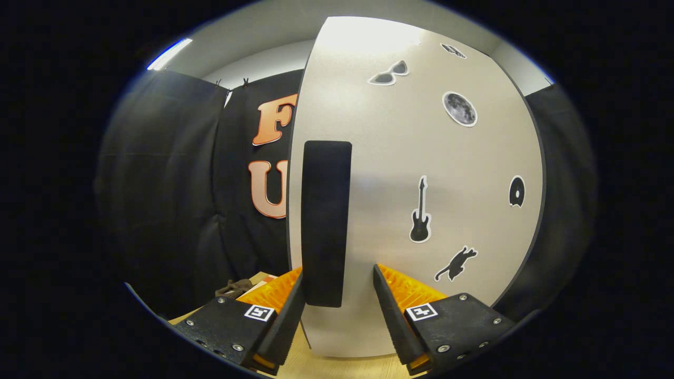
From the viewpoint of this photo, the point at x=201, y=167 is 0.711 m away.
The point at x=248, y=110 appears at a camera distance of 0.756 m.
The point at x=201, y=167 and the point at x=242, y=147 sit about 0.290 m from each other.
